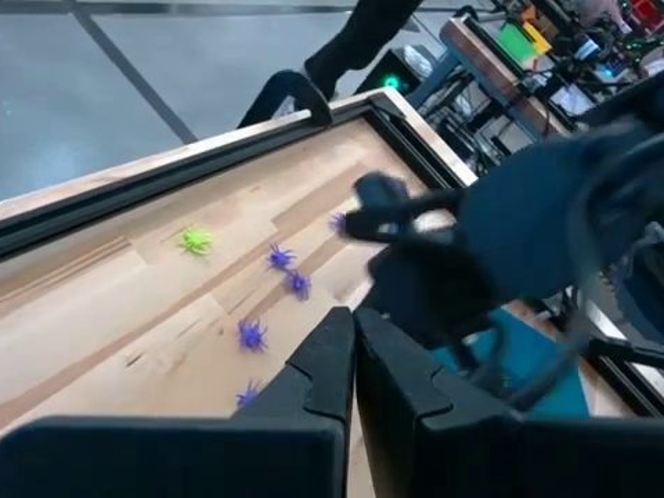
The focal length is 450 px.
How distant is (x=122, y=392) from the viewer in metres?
0.293

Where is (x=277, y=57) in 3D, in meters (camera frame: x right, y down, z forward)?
(-0.320, -1.113, 2.596)

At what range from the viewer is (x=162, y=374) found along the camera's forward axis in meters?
0.316

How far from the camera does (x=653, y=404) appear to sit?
0.715m

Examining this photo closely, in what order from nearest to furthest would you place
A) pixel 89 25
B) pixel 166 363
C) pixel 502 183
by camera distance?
1. pixel 502 183
2. pixel 166 363
3. pixel 89 25

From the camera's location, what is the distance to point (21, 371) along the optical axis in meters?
0.265

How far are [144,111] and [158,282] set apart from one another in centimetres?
158.4

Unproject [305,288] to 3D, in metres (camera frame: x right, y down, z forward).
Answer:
(-0.027, 0.039, 0.444)

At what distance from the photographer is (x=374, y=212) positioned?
29.8cm

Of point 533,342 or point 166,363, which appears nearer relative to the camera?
point 166,363

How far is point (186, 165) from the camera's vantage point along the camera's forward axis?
425mm

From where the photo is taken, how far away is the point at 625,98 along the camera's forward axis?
0.228 metres

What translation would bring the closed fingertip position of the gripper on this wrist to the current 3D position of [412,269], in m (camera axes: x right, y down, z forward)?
(0.038, -0.009, 0.136)

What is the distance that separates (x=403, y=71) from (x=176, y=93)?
41.00 inches

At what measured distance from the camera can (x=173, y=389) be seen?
1.031 feet

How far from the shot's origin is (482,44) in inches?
64.32

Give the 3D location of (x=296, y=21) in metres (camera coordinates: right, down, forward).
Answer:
(-0.242, -1.543, 3.030)

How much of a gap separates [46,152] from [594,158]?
61.28 inches

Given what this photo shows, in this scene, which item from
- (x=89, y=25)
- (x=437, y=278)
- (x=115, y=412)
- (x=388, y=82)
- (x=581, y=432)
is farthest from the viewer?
(x=388, y=82)

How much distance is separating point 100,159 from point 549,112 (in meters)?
1.537

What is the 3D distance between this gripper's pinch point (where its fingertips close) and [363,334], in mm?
21

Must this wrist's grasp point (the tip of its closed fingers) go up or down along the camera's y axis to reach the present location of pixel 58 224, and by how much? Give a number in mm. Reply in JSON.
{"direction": "up", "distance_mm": 38}

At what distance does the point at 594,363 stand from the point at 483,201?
2.044 feet

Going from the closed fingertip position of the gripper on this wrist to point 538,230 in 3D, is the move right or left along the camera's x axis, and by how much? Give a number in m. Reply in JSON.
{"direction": "right", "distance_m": 0.084}

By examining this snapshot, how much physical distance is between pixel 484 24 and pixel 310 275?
1.745 meters

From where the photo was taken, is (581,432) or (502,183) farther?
(502,183)

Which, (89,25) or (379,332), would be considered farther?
(89,25)
